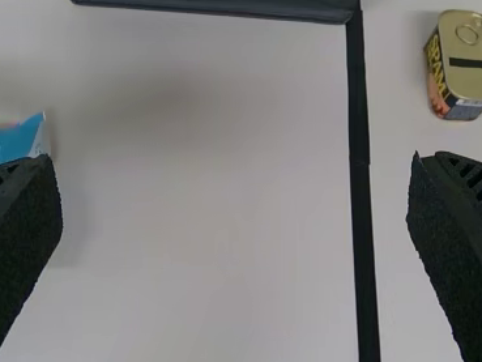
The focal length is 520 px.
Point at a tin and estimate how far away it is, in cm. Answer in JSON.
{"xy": [466, 82], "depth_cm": 46.5}
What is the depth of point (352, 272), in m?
0.432
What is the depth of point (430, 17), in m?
0.555
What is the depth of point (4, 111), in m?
0.472
